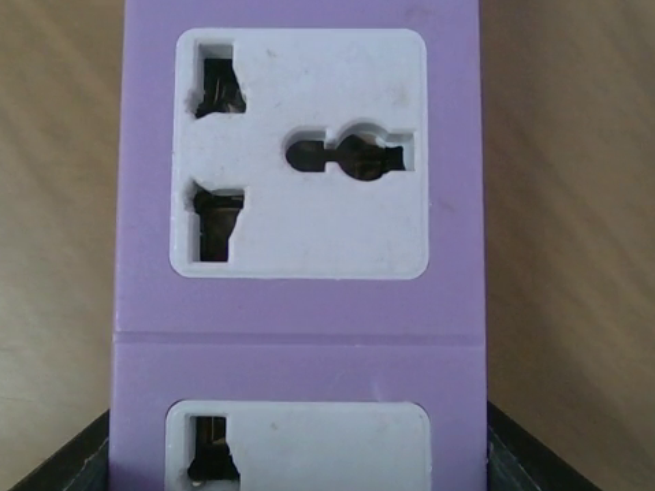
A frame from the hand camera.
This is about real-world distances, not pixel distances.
How far does the spot at pixel [208, 439] sit from the spot at pixel [311, 238]? No need to be exact. Use a full sentence. -> From the spot at pixel [311, 238] to the spot at pixel [208, 439] it is 3 cm.
distance from the spot at pixel [580, 15] to the spot at pixel [56, 313]? No need to be exact. Use a full sentence. -> The distance from the spot at pixel [580, 15] to the spot at pixel [56, 313] is 11 cm.
Of the spot at pixel [151, 142] and the spot at pixel [56, 313], which is a longer way from the camera? Use a full sentence. -> Between the spot at pixel [56, 313] and the spot at pixel [151, 142], the one that lies farther from the camera is the spot at pixel [56, 313].
Is it the case that the spot at pixel [311, 238] lies farther from the camera than the spot at pixel [624, 190]? Answer yes or no. -> No.
Estimate how far the spot at pixel [103, 312] lies from the spot at pixel [624, 190] in the physical scene. No need to be exact. Use a full sentence. -> The straight-line distance between the spot at pixel [624, 190] and the spot at pixel [103, 312] is 10 cm.
depth check: the spot at pixel [103, 312] beyond the spot at pixel [208, 439]? Answer yes or no. -> Yes.
The spot at pixel [580, 15] — depth? No need to be exact. Use a full sentence. -> Measured from the camera, the spot at pixel [580, 15] is 10 cm away.
